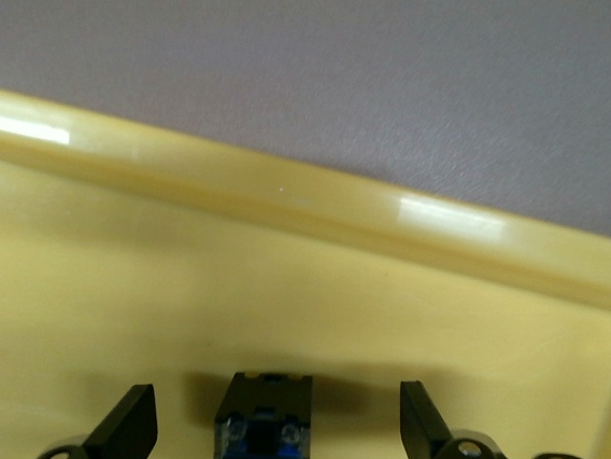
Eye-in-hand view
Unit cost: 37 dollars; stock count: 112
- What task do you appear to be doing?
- Apparently picking up or placing a small dark part
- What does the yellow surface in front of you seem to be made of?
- Shiny plastic
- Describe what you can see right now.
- A small black block-like part with a bit of blue and clear material sits between two black gripper fingers over a glossy yellow tray-like surface, with a plain grey surface beyond its raised edge.
- Which is nearer to the fingertips of the gripper, the spot at <263, 430> or the yellow tray at <282, 202>? Tell me briefly.
- The spot at <263, 430> sits closer.
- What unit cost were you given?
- 37 dollars
